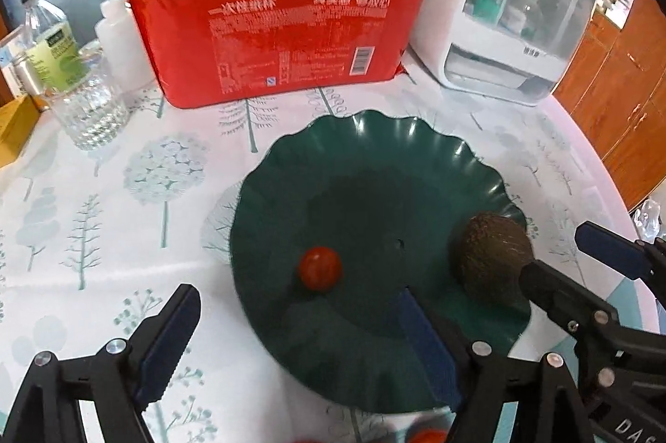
(1) If a divider were set up midway between the bottle seen at (124, 51) and the small red tomato seen at (319, 270), which compartment would the small red tomato seen at (319, 270) end up in, from the camera's view: left or right?
Solution: Right
(2) Does nudging the small red tomato seen at (319, 270) on its left side, as the camera sees it, move it closer or farther, relative to the bottle seen at (124, 51)?
Solution: Farther
(3) If detections are sorted by top-left-origin y in descending order, which comes first, the small red tomato seen at (319, 270) or the bottle seen at (124, 51)?
Solution: The small red tomato
(4) If a lamp at the camera lit two equally pale objects, which would get more light, the bottle seen at (124, 51) or the small red tomato seen at (319, 270)?
Solution: The small red tomato
(5) Suppose a haze effect is added that grows stronger toward the top of the picture; which of the small red tomato seen at (319, 270) or the bottle seen at (124, 51) looks hazier?
Solution: The bottle
